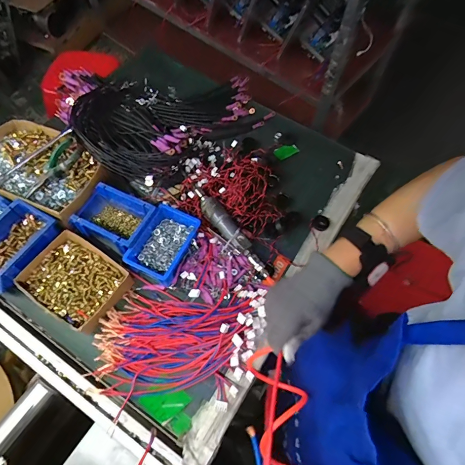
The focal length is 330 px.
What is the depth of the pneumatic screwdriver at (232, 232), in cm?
69.6
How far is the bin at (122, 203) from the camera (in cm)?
68.9
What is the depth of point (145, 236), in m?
0.66
